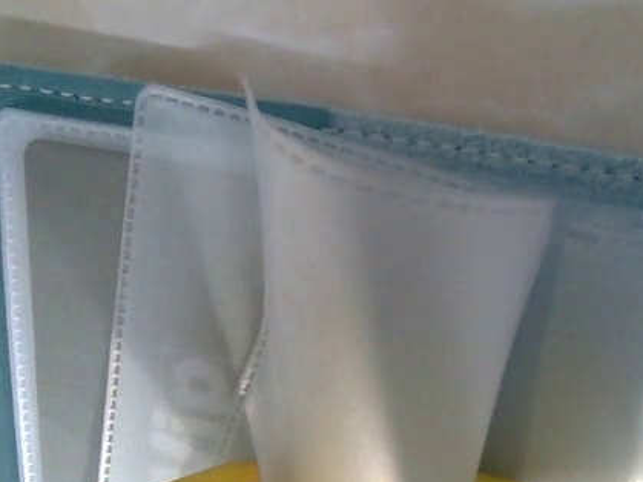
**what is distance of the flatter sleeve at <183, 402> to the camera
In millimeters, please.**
The flatter sleeve at <183, 402> sits about 94 millimeters away.

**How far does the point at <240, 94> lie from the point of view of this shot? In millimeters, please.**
Depth: 84 millimeters.

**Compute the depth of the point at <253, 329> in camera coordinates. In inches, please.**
Looks like 3.4 inches.

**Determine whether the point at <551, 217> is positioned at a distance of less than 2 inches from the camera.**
No.

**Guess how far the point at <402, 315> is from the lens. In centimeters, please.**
Looks like 7.2 centimeters.

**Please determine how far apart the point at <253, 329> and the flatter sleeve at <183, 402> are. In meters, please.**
My estimate is 0.019 meters.

